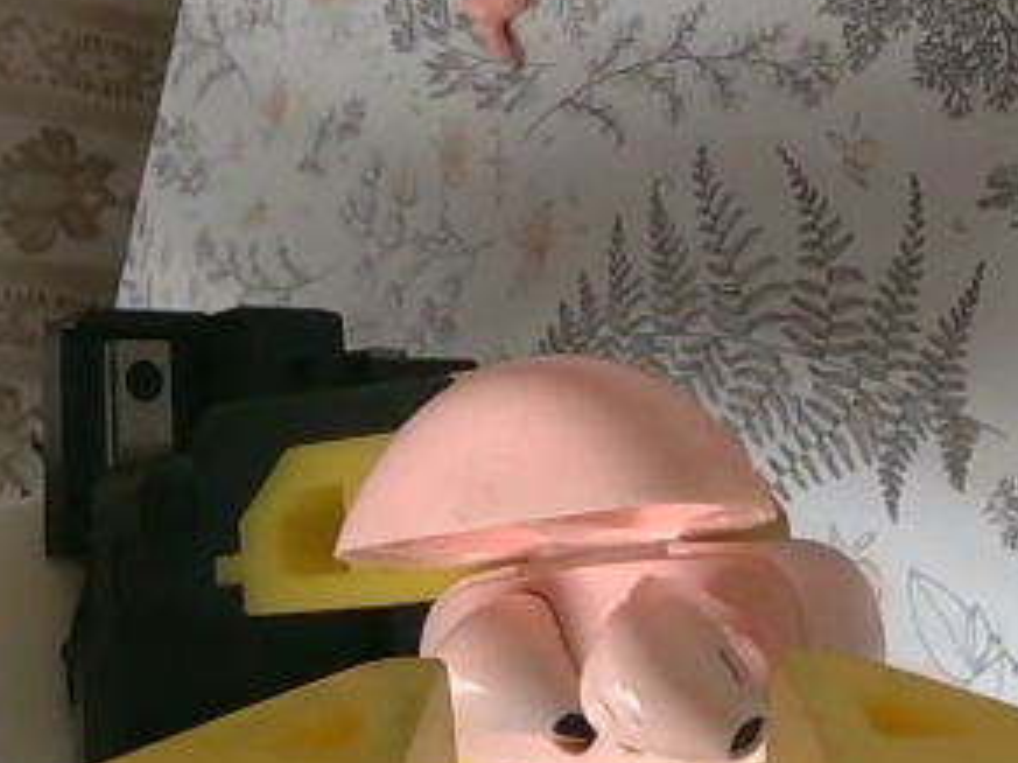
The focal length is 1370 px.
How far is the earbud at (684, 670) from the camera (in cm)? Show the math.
True span ≈ 1.4 cm
Opposite edges: (651, 755), (713, 599)
Span in pixels = √((713 - 651)² + (755 - 599)²) = 168 px
Depth = focal length × true span / span in pixels = 1370 × 1.4 / 168 = 11.4 cm
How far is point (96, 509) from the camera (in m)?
0.180
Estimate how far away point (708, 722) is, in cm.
11.7
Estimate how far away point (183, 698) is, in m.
0.177
